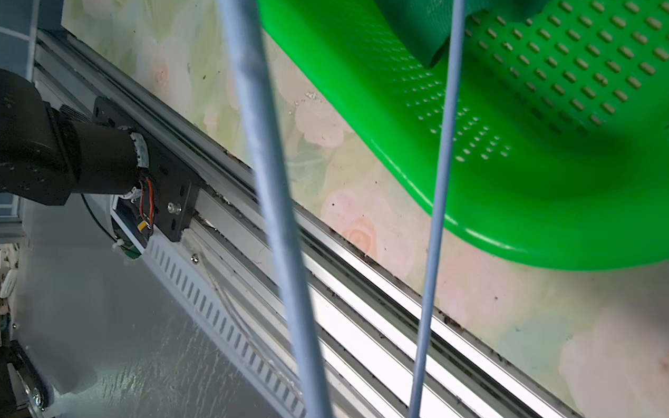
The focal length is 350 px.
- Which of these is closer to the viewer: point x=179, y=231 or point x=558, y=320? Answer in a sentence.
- Point x=558, y=320 is the nearer one.
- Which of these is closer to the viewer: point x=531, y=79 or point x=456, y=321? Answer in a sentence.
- Point x=531, y=79 is the nearer one.
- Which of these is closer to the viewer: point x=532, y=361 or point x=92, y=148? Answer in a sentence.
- Point x=532, y=361 is the nearer one.
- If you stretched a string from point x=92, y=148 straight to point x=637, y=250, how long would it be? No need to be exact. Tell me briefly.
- approx 40 centimeters
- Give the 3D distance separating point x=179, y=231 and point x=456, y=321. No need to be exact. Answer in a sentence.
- My estimate is 28 centimeters.
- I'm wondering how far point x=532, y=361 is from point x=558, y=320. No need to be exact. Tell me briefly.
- Close to 3 centimeters.
